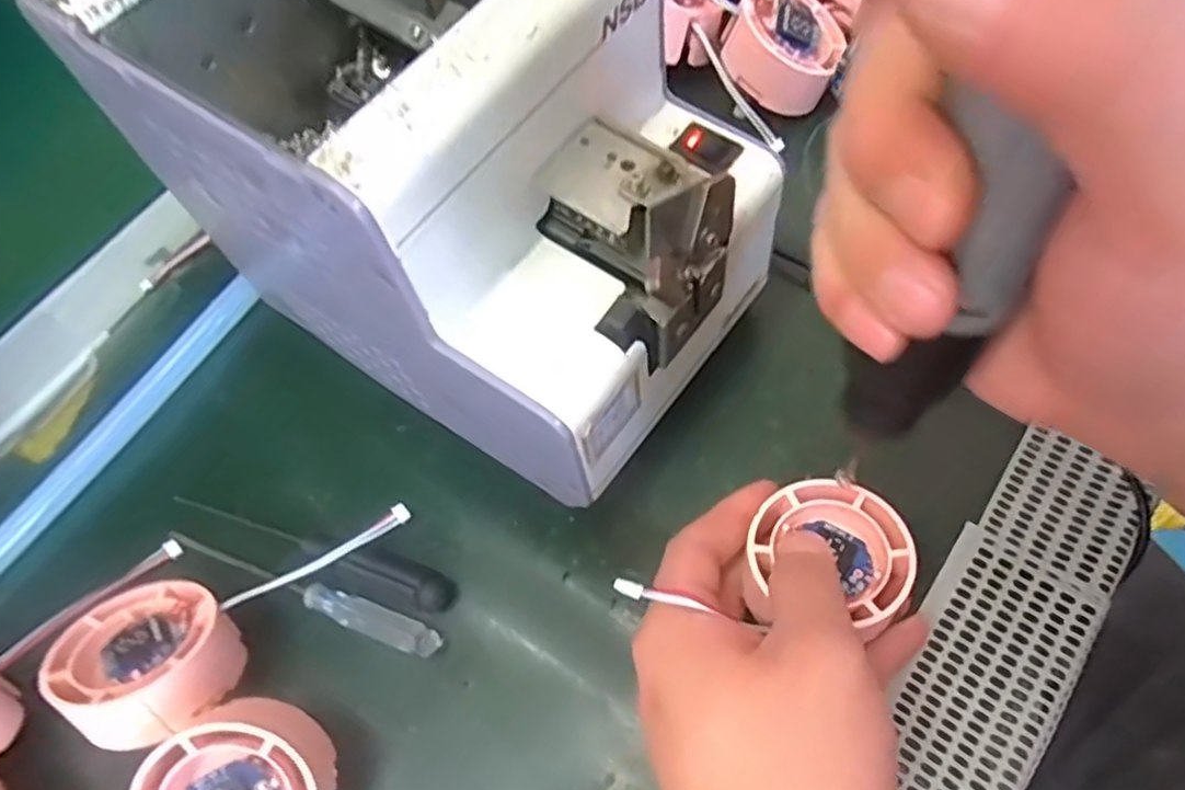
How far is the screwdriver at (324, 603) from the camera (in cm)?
28.3
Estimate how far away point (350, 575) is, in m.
0.282
